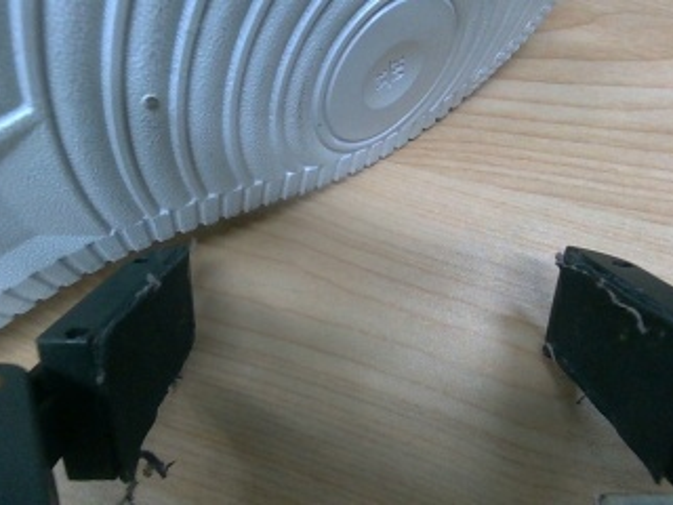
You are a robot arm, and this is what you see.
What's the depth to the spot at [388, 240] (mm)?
Roughly 115 millimeters.

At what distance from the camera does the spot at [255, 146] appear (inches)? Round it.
I'd estimate 3 inches.

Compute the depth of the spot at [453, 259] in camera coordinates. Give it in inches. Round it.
It's 4 inches away.

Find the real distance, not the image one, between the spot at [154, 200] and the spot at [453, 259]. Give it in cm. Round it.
My estimate is 7 centimeters.

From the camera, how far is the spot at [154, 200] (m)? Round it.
It's about 0.08 meters away.

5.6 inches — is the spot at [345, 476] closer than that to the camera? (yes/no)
yes

